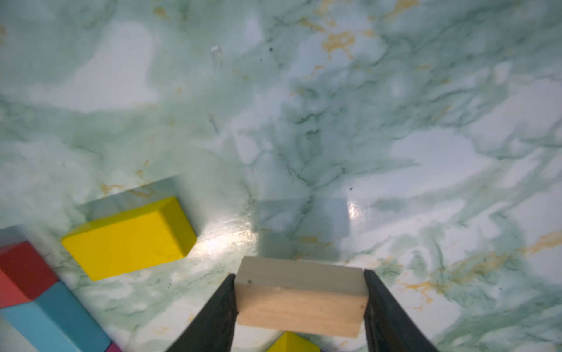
Prompt: The surface at (374, 246) from the surface at (392, 260), distance? [centimeters]
Response: 1.6 cm

Prompt: From the camera, how far is the surface at (374, 246)? [centimeters]
Response: 11.8 cm

Prompt: Which lies at the greater depth: the surface at (425, 286) or the surface at (243, 101)?
Response: the surface at (425, 286)

Prompt: Tell me the distance from the camera to the surface at (392, 260). [centimeters]
Response: 12.1 cm

Prompt: Check: the surface at (184, 51) nearer than 20 cm to camera?
Response: yep

Prompt: Estimate the real-world distance between the surface at (243, 101) and the surface at (461, 163). [centimeters]
Response: 11.4 cm

Prompt: Based on this photo, what's the distance between the surface at (184, 51) and the surface at (425, 286)? [centimeters]
Response: 18.4 cm

